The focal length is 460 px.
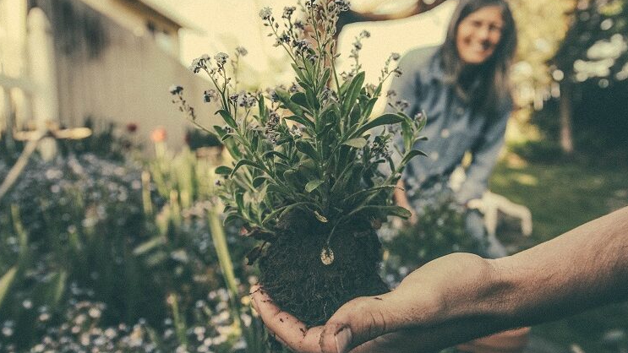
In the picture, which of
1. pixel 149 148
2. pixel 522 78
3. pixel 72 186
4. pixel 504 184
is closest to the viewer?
pixel 72 186

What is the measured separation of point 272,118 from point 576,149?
14928 mm

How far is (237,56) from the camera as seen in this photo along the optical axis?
105 centimetres

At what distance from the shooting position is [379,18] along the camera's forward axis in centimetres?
424

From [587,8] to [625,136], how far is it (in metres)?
3.72

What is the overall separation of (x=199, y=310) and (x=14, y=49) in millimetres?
3590

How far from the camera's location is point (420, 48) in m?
2.72

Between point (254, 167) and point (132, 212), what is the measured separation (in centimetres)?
246

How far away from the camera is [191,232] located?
2.79 metres

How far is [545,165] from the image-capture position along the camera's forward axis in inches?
516

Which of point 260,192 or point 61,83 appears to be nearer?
point 260,192

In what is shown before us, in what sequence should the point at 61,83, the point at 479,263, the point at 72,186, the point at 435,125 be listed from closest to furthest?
the point at 479,263 < the point at 435,125 < the point at 72,186 < the point at 61,83

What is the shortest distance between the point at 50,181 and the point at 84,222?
3.08ft

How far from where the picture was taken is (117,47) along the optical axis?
644 cm

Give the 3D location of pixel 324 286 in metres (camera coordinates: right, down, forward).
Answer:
(0.02, 0.23, 0.98)

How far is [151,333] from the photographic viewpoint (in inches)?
66.1

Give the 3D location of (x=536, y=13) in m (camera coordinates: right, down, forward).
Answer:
(5.53, -4.07, 11.45)

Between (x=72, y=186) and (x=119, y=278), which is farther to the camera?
(x=72, y=186)

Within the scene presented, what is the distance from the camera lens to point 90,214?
9.68 ft

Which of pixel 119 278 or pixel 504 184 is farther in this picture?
pixel 504 184

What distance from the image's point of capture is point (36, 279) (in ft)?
7.67

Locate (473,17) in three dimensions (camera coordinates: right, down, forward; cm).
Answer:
(87, -87, 251)

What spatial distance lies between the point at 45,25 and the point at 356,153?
4.78 metres
